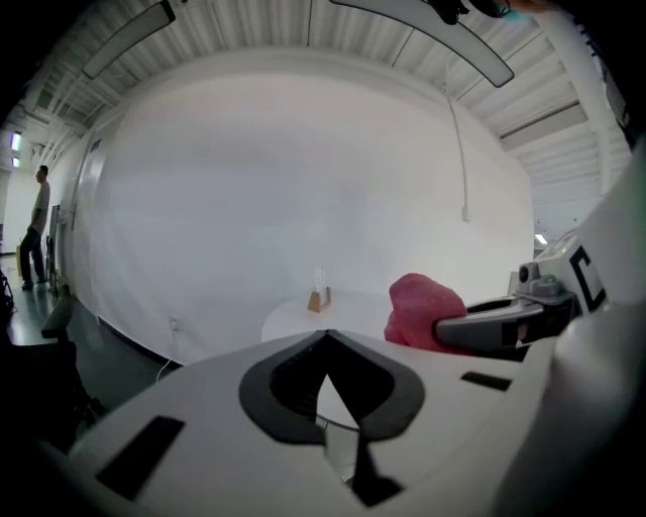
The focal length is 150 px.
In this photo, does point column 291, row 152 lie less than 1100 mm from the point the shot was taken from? Yes.
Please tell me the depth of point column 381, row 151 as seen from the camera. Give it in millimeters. Point column 381, row 151 sits about 687 mm away.
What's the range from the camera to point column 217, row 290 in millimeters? The depth is 653 mm.
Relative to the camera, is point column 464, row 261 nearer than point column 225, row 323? No.
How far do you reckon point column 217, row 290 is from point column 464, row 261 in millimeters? Straight line: 1436 mm.
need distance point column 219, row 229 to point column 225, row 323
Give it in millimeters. They're about 471 mm apart.
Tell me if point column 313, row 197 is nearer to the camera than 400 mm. No.
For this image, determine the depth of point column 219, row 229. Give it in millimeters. 638 mm.
